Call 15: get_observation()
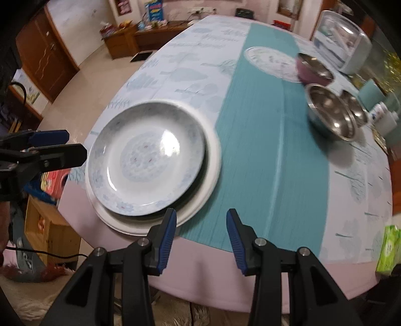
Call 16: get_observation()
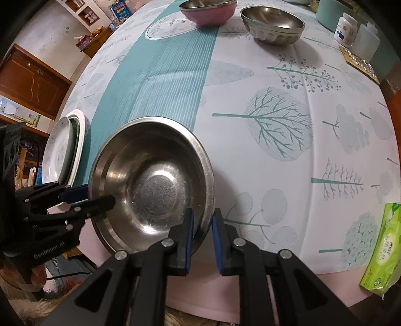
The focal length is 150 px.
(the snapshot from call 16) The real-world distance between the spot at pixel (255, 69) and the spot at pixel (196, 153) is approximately 161 millimeters.
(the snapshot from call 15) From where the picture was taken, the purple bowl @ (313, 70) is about 223 millimeters away.
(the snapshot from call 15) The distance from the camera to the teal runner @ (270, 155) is 223 millimeters.
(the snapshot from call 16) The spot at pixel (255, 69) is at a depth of 171 millimeters.
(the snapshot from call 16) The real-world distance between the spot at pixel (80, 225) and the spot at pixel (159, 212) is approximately 89 millimeters.
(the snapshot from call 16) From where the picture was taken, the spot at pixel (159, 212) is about 163 millimeters away.
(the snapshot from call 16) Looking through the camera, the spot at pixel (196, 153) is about 118 millimeters away.
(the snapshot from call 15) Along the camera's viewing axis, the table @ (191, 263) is 177 millimeters out.
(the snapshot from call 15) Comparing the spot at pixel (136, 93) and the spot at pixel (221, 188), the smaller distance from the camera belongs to the spot at pixel (221, 188).
